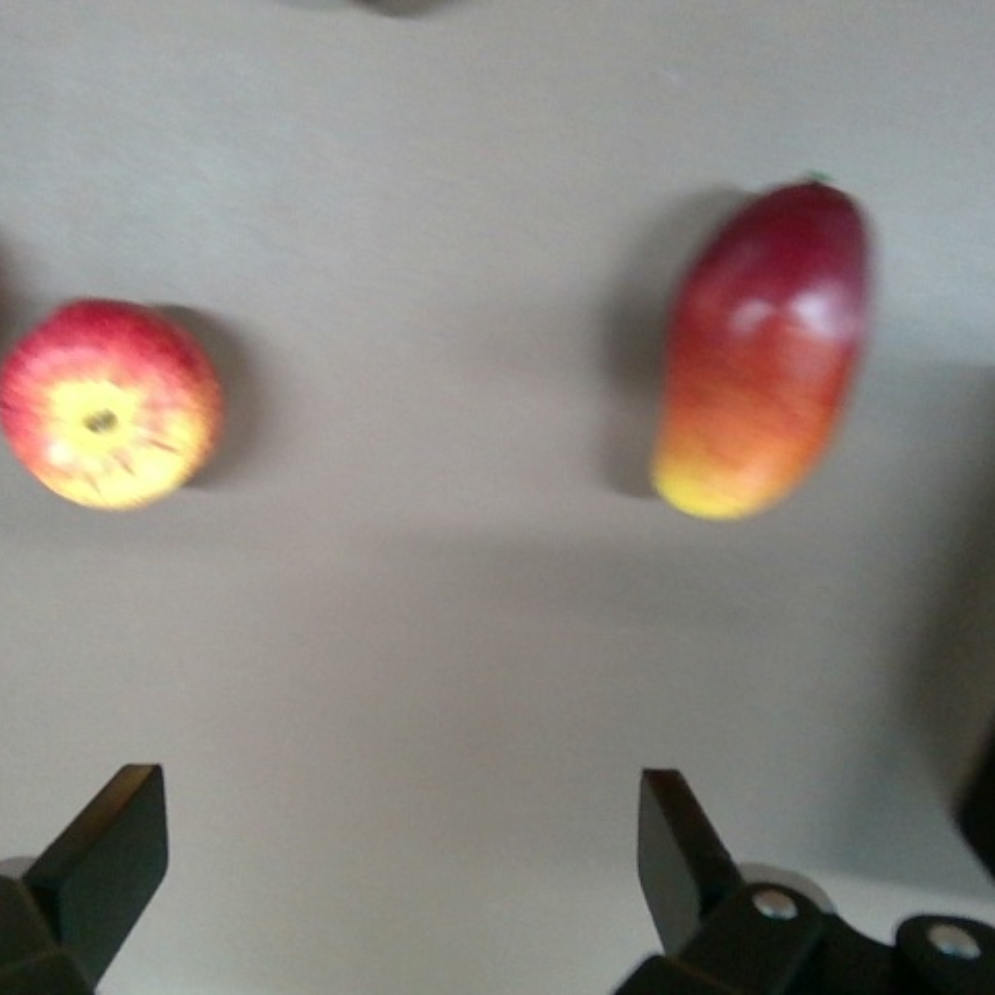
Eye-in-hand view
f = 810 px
Is the x-value of the apple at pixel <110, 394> larger than that of the oblong red-yellow fruit at pixel <770, 320> in the image?

no

Making a two-panel strip of the oblong red-yellow fruit at pixel <770, 320> and the apple arranged as they are in the photo, which panel goes on the left, the oblong red-yellow fruit at pixel <770, 320> or the apple?

the apple

